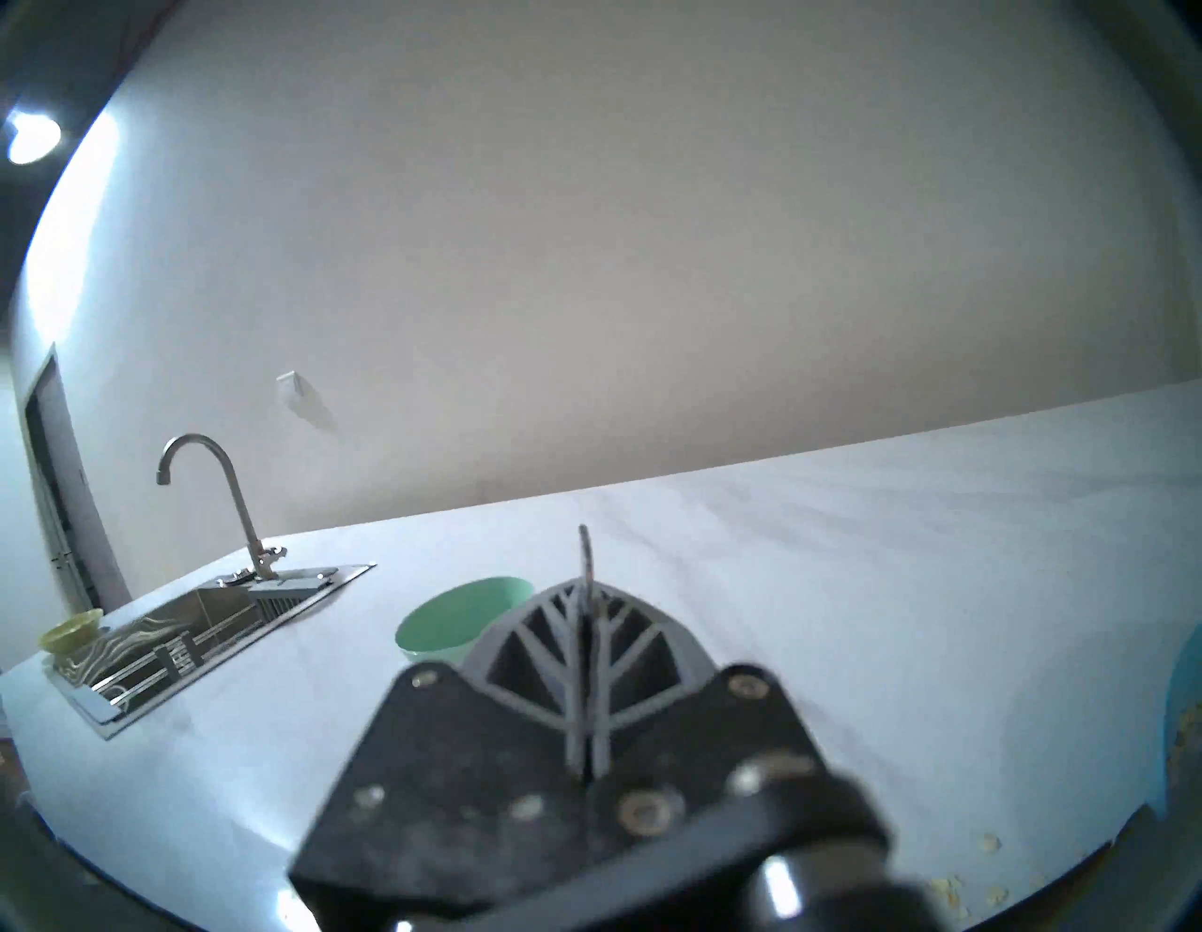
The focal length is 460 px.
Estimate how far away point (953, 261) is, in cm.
68.5
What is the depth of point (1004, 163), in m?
0.604
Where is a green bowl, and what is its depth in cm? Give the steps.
Pixel: (449, 623)
Edge pixels: (407, 655), (507, 576)
Span in the image = sqrt((507 - 407)^2 + (655 - 576)^2) = 127 px
Real span: about 10.4 cm
Distance from the camera = focal length * real span / span in the image = 460 * 10.4 / 127 = 37.7 cm
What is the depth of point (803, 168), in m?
0.715
